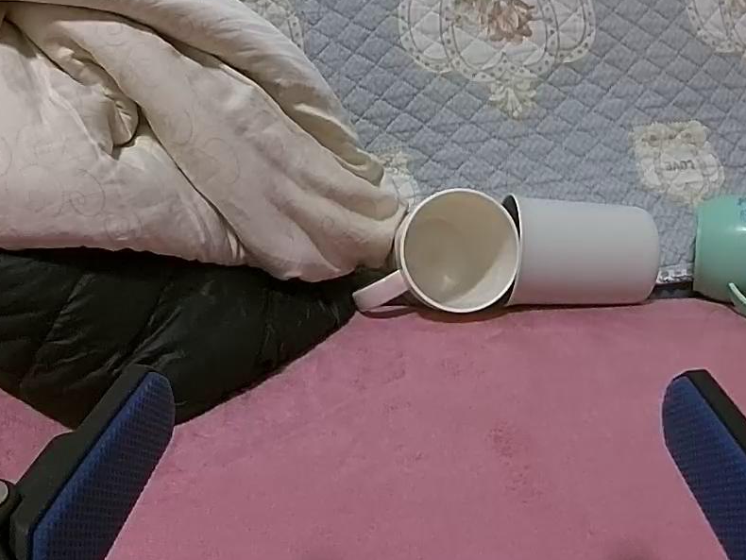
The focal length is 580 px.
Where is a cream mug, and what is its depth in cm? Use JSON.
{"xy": [460, 251], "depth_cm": 39.4}
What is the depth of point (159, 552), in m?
0.18
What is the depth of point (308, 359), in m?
0.34
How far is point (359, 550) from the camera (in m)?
0.19
